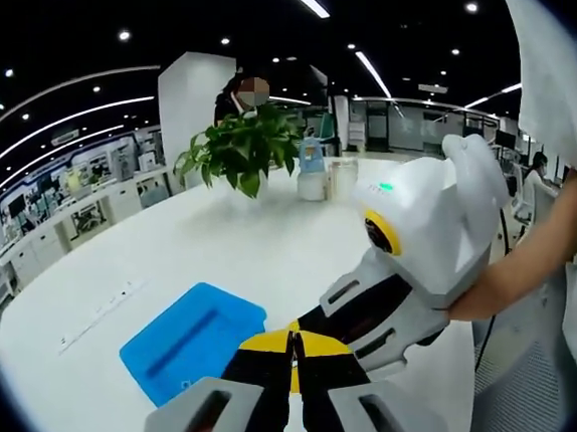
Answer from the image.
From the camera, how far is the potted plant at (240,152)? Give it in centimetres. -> Approximately 49.6cm.
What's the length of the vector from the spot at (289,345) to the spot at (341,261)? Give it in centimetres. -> Approximately 31.5cm.
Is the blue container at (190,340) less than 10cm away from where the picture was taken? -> Nope.
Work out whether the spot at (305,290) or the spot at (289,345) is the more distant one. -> The spot at (305,290).
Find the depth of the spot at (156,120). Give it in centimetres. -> Approximately 357.3cm.
